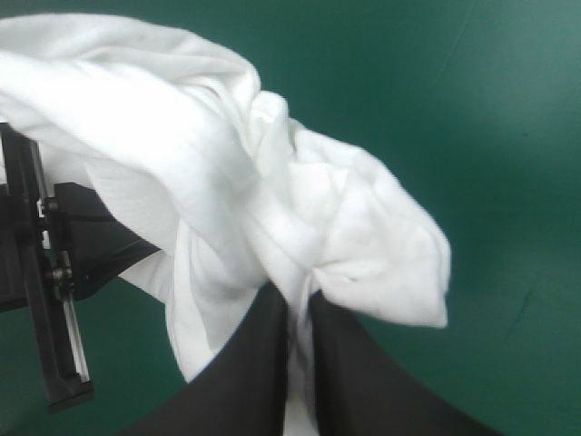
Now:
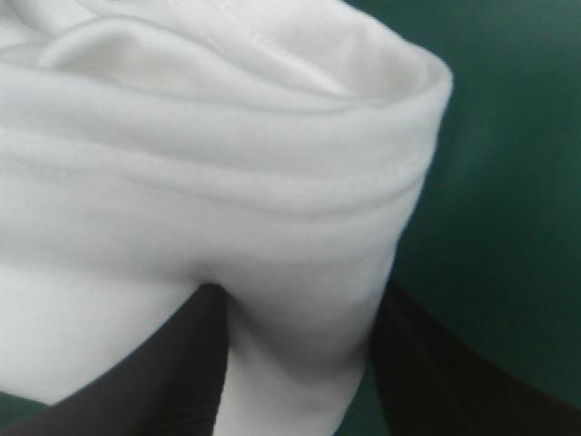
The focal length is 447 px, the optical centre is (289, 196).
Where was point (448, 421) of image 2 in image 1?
on the gripper
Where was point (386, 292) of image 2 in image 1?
on the gripper
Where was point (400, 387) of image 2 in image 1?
on the gripper
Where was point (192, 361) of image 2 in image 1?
on the gripper
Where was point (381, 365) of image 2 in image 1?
on the gripper
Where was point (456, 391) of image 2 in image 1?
on the gripper
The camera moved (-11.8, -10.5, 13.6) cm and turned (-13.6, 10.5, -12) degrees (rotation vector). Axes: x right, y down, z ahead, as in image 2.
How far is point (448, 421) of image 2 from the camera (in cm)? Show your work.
Same point in image 1: it moves with the camera, so can't triangulate
Estimated depth ≈ 6.7 cm
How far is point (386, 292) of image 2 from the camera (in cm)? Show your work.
Same point in image 1: it moves with the camera, so can't triangulate
Estimated depth ≈ 10.9 cm
